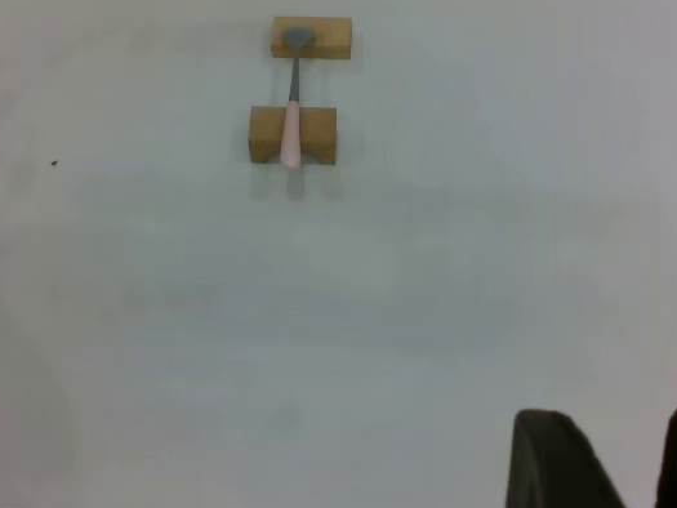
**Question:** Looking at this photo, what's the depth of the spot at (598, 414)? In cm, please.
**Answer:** roughly 47 centimeters

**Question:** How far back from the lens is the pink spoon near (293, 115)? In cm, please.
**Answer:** roughly 54 centimeters

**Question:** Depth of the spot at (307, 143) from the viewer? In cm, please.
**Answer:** roughly 54 centimeters

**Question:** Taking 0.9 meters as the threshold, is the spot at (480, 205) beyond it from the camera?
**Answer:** no

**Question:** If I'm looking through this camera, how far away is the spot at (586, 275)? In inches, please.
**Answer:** roughly 20 inches

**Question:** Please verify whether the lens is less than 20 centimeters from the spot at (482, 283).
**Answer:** no

